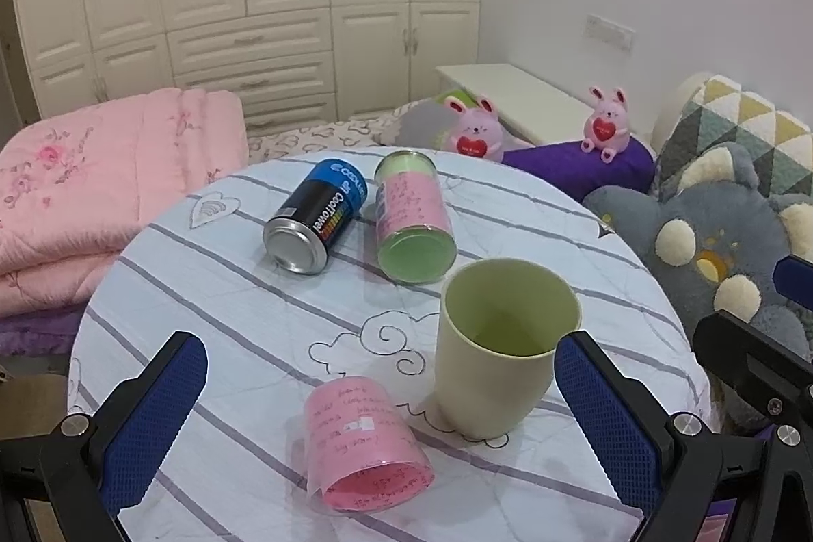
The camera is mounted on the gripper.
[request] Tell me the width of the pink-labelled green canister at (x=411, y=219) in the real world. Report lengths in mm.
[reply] 61 millimetres
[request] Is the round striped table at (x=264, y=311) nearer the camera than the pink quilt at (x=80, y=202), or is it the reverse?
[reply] the round striped table
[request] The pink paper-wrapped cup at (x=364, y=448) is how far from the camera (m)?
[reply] 0.183 metres
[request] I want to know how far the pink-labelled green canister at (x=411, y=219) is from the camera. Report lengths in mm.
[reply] 337 millimetres
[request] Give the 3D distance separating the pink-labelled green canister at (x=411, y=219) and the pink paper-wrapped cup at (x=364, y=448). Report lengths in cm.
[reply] 19.2 centimetres
